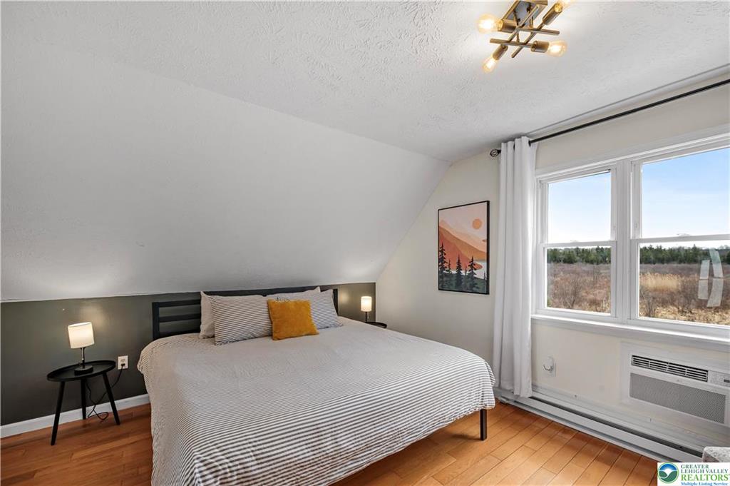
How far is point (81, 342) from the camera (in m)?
2.090
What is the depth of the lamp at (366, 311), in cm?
379.2
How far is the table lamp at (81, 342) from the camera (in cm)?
215.7
